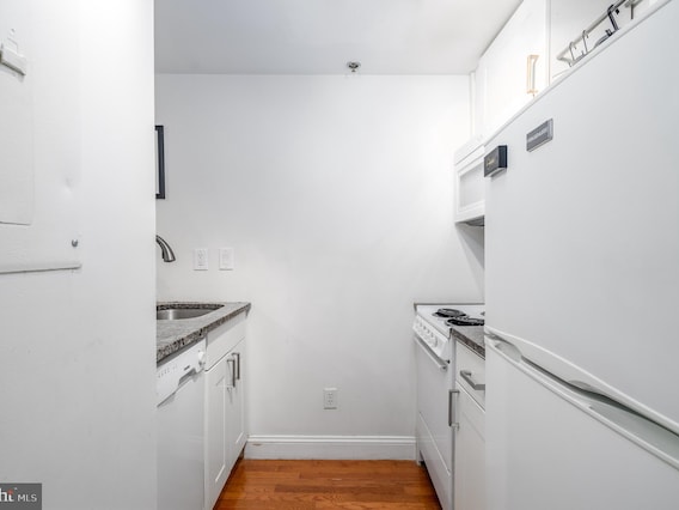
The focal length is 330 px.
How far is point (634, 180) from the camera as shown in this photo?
0.51 meters

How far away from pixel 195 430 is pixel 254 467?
0.94 meters

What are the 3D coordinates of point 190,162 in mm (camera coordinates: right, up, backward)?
(-982, 612, -2184)

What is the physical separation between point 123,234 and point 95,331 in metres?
0.22

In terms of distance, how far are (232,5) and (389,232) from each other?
147cm

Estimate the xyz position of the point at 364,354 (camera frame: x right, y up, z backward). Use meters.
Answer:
(0.16, -0.66, -2.18)

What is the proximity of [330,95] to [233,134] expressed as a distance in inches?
27.2

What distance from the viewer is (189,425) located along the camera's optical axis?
50.4 inches

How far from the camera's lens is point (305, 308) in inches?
86.2

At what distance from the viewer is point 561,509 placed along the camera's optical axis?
67cm

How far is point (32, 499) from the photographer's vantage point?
0.51 m

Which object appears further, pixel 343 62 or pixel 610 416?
pixel 343 62

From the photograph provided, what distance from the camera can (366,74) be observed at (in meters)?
2.17

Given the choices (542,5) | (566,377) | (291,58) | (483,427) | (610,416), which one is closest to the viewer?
(610,416)

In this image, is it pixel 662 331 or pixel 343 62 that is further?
pixel 343 62

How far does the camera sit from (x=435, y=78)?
2169mm

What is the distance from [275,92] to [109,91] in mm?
1655

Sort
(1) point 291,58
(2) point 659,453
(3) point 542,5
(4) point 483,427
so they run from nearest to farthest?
(2) point 659,453
(4) point 483,427
(3) point 542,5
(1) point 291,58

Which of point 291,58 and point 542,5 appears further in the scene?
point 291,58

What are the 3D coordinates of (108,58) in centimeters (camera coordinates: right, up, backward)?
(-48, 41, -69)

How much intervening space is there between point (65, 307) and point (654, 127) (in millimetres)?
973

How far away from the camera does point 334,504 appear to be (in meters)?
1.72

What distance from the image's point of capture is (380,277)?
2187mm
